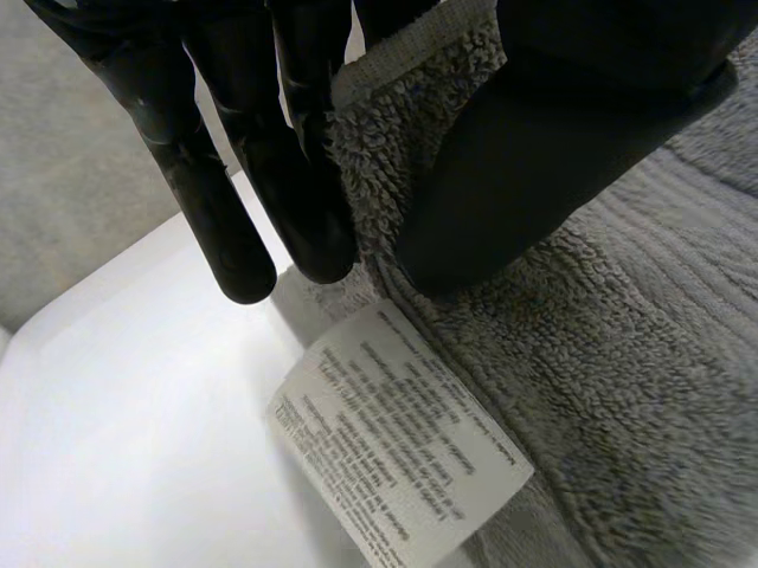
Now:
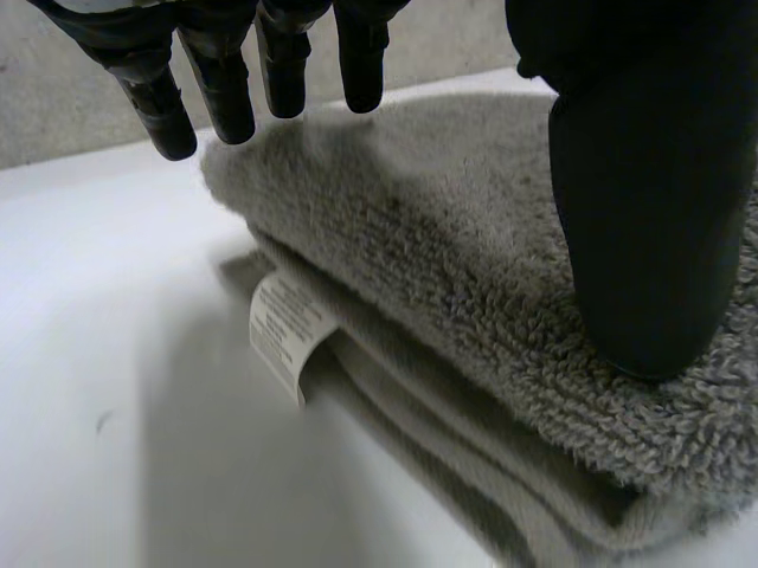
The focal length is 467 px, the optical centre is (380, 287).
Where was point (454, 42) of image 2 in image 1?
out of view
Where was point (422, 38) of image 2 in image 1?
out of view
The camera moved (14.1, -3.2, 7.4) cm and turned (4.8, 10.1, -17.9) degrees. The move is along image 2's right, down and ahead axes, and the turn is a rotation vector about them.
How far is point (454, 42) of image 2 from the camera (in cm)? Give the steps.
In image 1: out of view, so can't triangulate
Depth ≈ 72.2 cm
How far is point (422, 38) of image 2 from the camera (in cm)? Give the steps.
In image 1: out of view, so can't triangulate
Depth ≈ 69.5 cm
